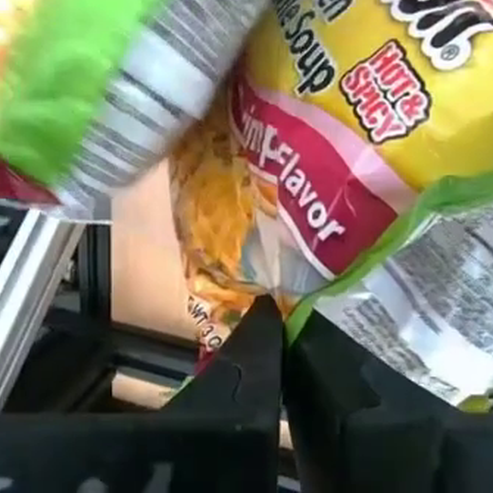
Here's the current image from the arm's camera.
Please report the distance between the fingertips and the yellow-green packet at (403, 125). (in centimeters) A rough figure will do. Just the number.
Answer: 5
